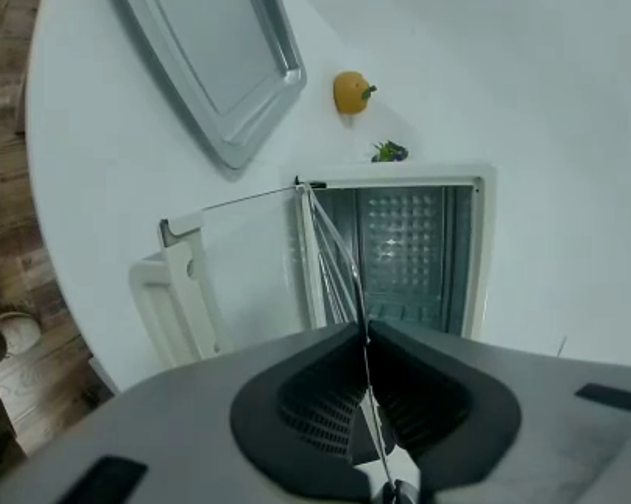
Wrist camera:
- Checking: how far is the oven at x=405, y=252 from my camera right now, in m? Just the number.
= 0.531
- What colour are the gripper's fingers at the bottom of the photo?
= The gripper's fingers are black.
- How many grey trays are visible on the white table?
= One tray
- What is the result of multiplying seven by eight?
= Fifty-six
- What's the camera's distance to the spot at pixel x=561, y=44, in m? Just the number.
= 0.231
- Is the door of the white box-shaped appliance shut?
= No, the door is open.
